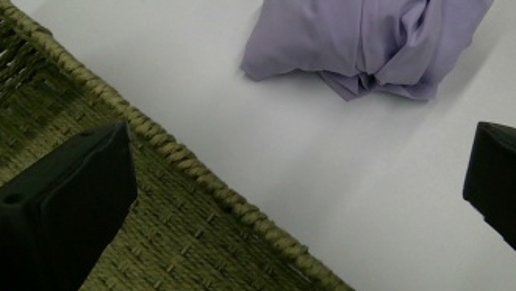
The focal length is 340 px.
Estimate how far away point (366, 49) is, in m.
0.207
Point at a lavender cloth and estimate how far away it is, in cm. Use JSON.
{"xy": [376, 7], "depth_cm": 19.9}
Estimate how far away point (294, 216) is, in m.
0.223
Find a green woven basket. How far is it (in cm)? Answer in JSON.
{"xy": [199, 257], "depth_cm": 21.7}
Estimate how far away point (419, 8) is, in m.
0.198
